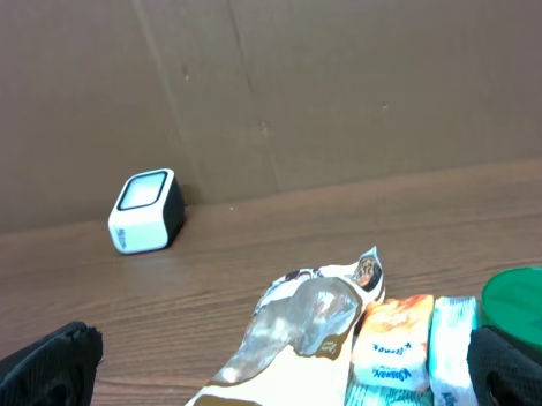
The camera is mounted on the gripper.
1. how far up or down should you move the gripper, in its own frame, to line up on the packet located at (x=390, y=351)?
11.9 centimetres down.
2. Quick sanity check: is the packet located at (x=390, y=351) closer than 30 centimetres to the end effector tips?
Yes.
